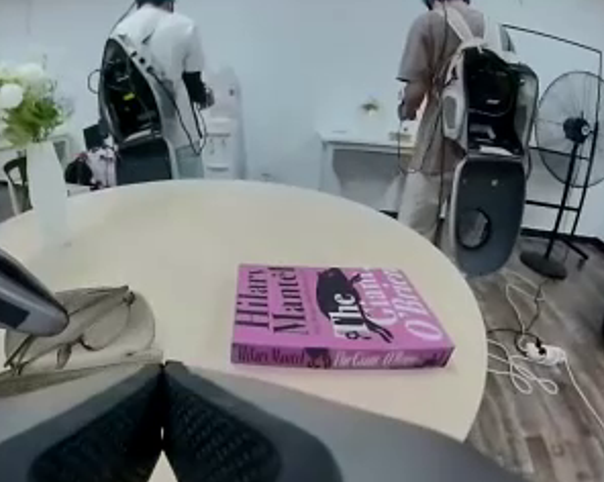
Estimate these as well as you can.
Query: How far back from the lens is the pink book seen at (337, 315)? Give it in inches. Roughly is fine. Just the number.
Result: 15
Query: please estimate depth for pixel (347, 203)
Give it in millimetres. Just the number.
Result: 885
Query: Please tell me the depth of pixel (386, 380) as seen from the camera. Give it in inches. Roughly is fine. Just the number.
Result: 14
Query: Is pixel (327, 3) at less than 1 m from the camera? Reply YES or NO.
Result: NO.
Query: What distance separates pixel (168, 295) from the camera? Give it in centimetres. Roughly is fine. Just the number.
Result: 41
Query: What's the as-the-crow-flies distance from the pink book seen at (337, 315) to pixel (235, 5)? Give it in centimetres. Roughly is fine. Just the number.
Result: 283
